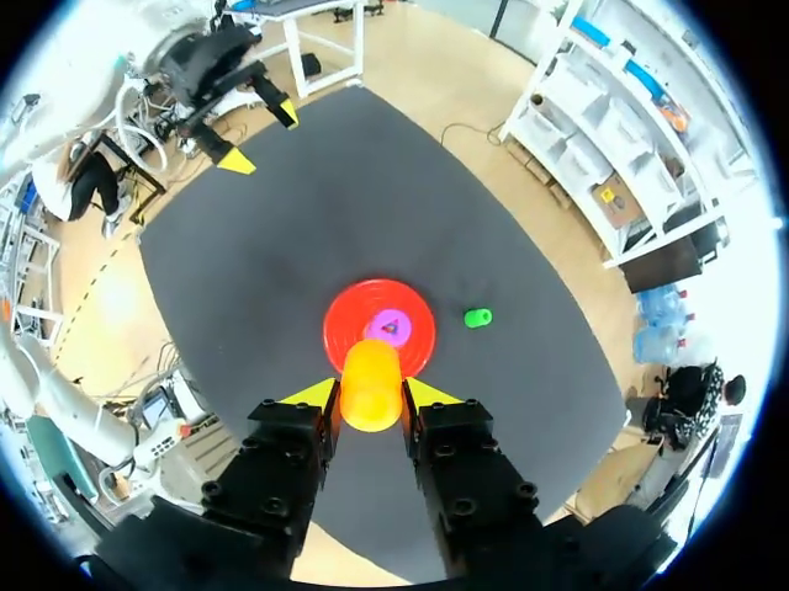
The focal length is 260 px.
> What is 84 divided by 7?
12
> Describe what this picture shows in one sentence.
A robot gripper holds an orange object above a dark table with a red round dish and a small green item on it, in a busy lab with shelves and other equipment around.
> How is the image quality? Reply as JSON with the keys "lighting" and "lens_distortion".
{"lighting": "bright", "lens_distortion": "strong fisheye"}
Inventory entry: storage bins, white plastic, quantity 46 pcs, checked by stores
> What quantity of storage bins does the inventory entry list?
46 pcs
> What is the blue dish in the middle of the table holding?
The dish is red, not blue; it holds a purple ring-like object.
